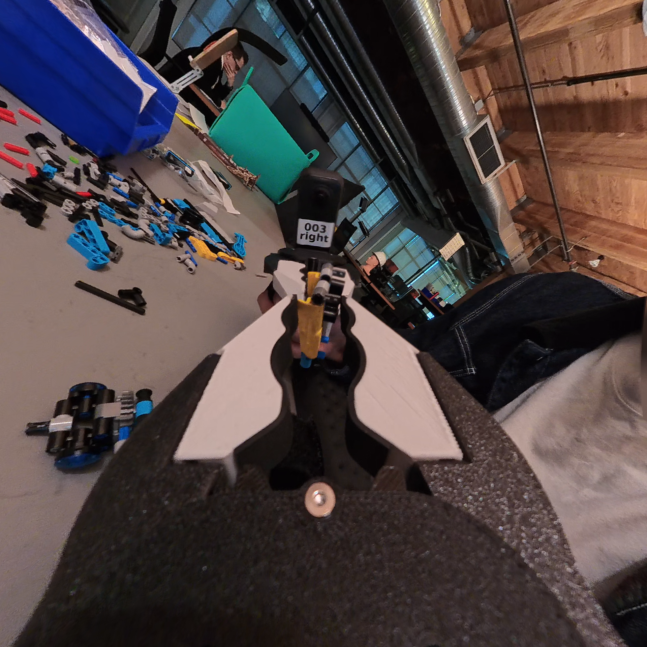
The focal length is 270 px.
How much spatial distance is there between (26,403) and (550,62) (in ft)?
14.285

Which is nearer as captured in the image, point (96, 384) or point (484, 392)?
point (96, 384)

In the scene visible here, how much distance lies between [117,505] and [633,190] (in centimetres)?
458.4

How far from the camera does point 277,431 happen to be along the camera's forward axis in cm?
7.0

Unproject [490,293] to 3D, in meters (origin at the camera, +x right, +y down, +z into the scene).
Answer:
(0.275, -0.049, 0.447)

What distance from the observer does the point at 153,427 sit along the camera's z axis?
2.72 inches

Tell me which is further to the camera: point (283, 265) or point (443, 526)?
point (283, 265)

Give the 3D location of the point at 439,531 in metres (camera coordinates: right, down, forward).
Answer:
(0.020, 0.036, 0.047)

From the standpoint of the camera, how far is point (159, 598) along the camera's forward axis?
0.040 meters

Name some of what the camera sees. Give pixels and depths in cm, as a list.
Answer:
- green bin [259, 147]: 118.2 cm
- grey table [87, 350]: 17.3 cm
- blue bin [77, 80]: 29.0 cm

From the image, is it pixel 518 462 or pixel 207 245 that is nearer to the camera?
pixel 518 462

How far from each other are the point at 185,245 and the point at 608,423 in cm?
52.9

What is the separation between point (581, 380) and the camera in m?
0.311

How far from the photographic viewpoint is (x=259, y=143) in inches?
46.19

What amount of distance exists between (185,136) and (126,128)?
62.9cm

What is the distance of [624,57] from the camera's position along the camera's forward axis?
2214mm

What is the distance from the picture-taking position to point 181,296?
0.935 ft

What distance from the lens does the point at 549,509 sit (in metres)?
0.054
